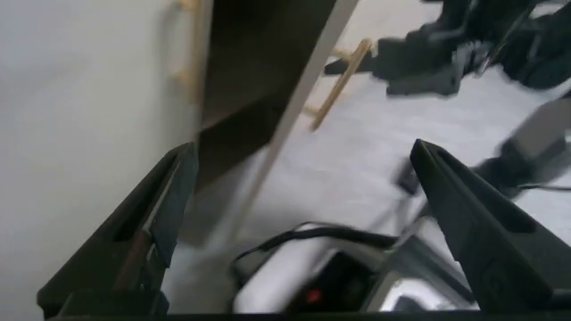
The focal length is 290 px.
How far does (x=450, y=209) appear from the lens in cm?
10.6

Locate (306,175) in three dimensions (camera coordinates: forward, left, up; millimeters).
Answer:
(1008, -71, -36)

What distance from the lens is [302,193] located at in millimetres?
980

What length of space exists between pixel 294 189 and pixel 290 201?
0.155ft

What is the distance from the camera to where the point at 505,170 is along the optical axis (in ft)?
1.653

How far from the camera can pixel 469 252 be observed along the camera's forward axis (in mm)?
95

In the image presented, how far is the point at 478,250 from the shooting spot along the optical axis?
0.091 m

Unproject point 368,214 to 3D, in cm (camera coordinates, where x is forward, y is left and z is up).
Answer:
(103.1, -29.1, -17.7)

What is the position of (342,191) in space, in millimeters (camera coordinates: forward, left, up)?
(1034, -200, -94)

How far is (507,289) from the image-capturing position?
0.259 feet

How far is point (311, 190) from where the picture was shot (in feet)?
3.273

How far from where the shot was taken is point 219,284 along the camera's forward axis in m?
0.766

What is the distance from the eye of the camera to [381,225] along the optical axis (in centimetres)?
103.0
